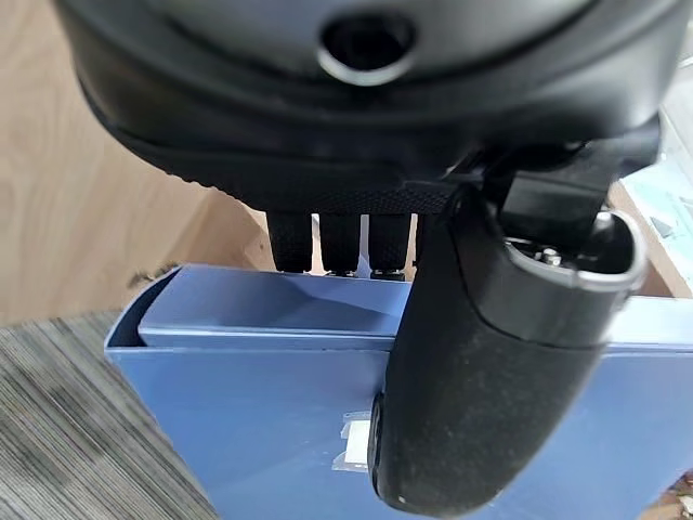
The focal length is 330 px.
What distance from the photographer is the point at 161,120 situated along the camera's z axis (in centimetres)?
5.4

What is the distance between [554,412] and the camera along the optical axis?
0.219 ft

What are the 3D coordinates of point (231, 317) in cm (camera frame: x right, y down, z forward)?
(-4.0, 1.4, 9.9)

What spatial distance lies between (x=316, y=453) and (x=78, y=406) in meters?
0.63

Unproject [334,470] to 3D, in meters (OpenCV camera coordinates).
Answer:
(-0.012, 0.082, 0.135)

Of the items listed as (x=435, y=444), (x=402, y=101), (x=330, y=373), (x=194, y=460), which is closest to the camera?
(x=402, y=101)

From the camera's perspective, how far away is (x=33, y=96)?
26.4cm

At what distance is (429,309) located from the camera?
0.224 feet

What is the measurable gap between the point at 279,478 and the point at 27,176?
1.297 feet

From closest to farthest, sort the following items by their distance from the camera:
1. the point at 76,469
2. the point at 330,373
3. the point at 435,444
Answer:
the point at 435,444, the point at 330,373, the point at 76,469

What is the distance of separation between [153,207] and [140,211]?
0.68 inches

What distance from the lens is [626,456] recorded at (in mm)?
154

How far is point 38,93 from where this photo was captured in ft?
0.87

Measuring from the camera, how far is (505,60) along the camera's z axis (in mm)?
46

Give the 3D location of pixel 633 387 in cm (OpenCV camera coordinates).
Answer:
(10.5, 4.4, 12.6)

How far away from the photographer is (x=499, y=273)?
2.20 inches

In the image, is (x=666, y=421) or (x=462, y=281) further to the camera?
(x=666, y=421)

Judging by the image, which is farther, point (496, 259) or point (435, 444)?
point (435, 444)

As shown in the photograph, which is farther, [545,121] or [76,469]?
[76,469]

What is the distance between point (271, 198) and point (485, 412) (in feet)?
0.23

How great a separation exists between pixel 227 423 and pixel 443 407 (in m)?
0.09

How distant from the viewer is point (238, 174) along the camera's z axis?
0.207ft

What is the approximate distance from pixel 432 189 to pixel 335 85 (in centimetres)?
3.7
